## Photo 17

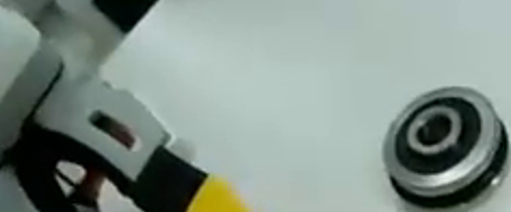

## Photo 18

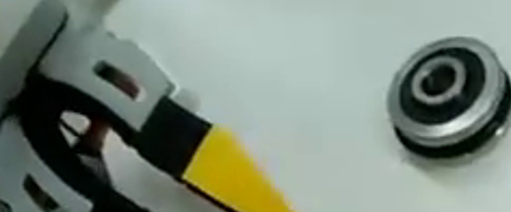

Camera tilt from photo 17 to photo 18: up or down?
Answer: Down.
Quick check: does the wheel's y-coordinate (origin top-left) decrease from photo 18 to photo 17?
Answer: No.
